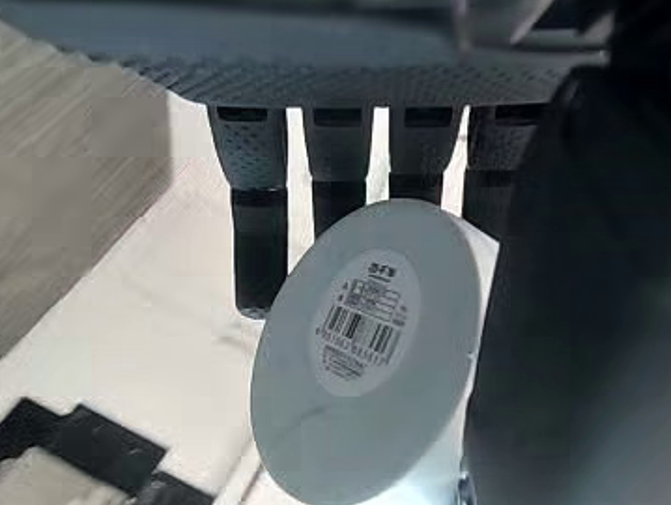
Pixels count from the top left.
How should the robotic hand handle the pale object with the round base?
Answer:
Grip it gently around its sides.
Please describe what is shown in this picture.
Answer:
A dark robotic hand with several fingers is positioned around a pale, round-based object bearing an oval barcode label, above a white surface with dark items in the lower left corner.
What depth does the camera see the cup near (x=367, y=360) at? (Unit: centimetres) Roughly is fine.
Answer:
about 11cm
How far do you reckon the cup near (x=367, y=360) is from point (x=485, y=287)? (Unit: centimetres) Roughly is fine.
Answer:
about 3cm
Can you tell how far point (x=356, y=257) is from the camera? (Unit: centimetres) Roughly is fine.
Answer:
about 12cm
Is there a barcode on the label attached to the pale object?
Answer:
Yes, the label bears a printed barcode.
